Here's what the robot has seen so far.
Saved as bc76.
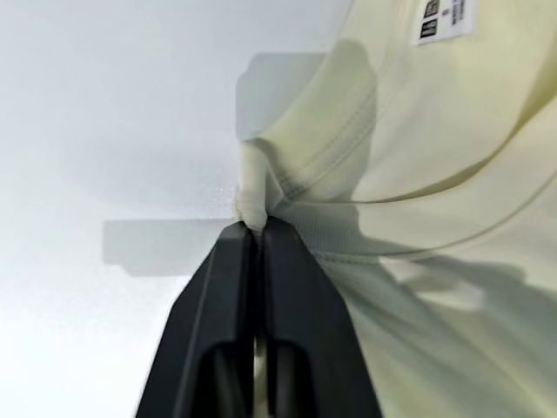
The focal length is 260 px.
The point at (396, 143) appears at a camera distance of 3.6 inches.
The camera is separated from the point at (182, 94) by 4.1 inches.
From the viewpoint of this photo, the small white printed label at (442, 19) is 3.6 inches away.
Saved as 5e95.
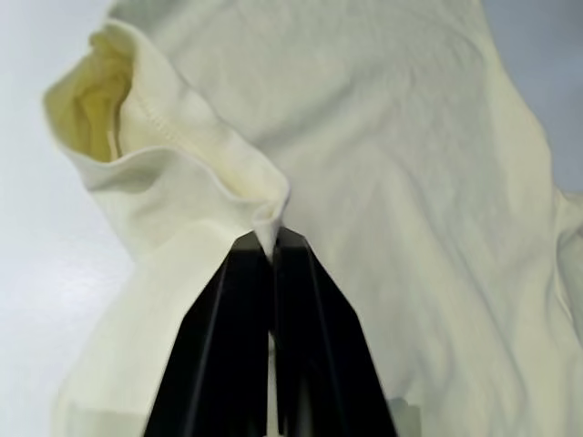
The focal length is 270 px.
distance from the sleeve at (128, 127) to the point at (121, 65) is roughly 1.1 inches
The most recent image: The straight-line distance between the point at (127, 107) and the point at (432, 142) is 8.3 inches.
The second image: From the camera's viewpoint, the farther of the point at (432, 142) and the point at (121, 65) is the point at (432, 142).
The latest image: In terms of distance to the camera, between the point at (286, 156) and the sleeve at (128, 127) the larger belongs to the point at (286, 156).
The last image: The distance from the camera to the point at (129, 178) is 4.6 inches.
